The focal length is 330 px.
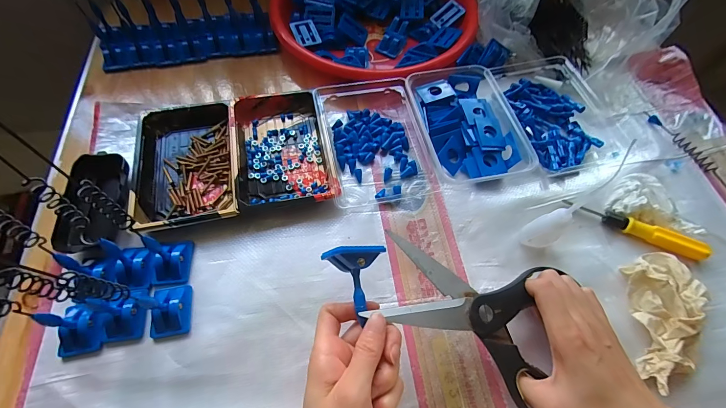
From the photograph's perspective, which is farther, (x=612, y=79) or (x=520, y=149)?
(x=612, y=79)

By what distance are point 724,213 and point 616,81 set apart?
8.01 inches

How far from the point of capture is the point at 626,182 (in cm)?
37.8

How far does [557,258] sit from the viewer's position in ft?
1.18

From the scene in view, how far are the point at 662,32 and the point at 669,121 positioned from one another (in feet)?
0.38

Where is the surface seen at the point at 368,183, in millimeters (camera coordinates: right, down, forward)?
(6, -24, 393)

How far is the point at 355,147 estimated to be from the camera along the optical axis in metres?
0.41

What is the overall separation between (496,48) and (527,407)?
43.0 cm

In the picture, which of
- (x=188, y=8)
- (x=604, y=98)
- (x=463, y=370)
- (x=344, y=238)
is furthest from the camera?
(x=188, y=8)

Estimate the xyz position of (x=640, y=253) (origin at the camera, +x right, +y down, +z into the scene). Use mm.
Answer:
(294, 52, 353)

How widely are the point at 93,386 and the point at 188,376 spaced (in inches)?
3.11

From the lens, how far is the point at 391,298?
330mm

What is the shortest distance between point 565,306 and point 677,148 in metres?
0.31

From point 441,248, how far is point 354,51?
0.30 meters

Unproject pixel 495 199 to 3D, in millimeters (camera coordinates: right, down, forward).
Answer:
(153, -5, 385)

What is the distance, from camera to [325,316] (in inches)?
10.43

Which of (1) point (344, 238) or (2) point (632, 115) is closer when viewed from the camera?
(1) point (344, 238)

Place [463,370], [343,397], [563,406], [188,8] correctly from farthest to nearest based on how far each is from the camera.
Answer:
[188,8] → [463,370] → [563,406] → [343,397]

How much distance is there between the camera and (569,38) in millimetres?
506

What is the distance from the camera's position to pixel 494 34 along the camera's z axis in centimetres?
48.0

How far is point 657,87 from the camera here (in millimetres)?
478

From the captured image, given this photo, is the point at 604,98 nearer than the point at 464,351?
No

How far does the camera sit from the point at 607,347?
26.9 centimetres
